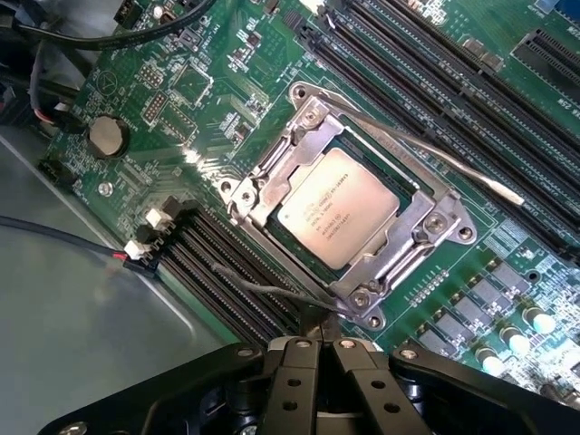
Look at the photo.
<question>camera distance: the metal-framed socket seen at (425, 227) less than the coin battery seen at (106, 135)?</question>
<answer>yes</answer>
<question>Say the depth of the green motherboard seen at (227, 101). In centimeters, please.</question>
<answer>16.9</answer>
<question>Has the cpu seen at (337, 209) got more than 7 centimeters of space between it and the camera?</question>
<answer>yes</answer>
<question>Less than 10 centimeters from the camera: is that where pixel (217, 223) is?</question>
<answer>no</answer>
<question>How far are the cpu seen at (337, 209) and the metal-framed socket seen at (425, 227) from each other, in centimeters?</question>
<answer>3.7</answer>
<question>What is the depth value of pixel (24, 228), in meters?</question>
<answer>0.156</answer>
